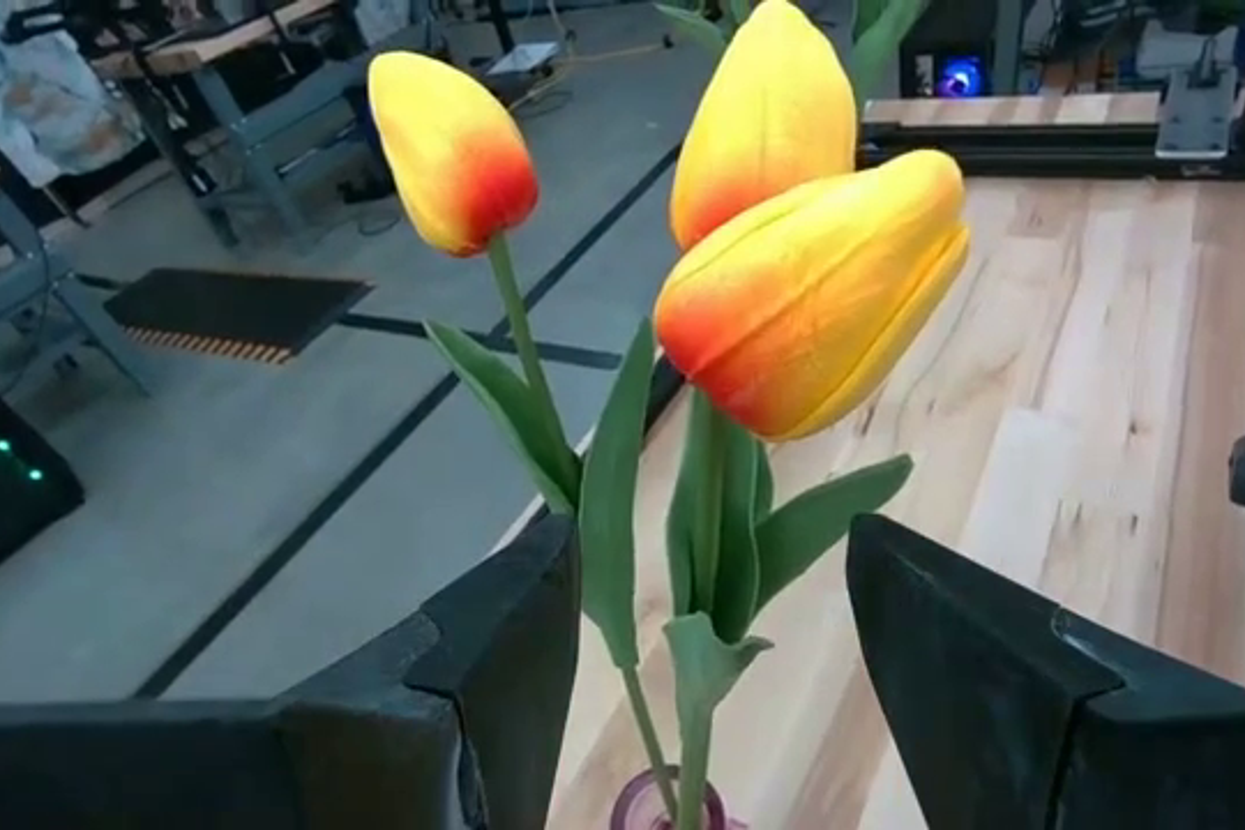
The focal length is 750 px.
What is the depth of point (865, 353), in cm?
9.8
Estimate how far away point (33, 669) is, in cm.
172.4
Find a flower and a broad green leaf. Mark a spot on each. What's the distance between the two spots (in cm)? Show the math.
Flower: pixel (457, 153), depth ≈ 15.7 cm
Broad green leaf: pixel (609, 476), depth ≈ 18.5 cm
Difference in the image plane ≈ 7.7 cm
Depth difference = 18.5 − 15.7 = 2.8 cm
Straight-line distance = √(difference in the image plane² + depth difference²) = √(7.7² + 2.8²) = 8.2 cm
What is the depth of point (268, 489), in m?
2.029
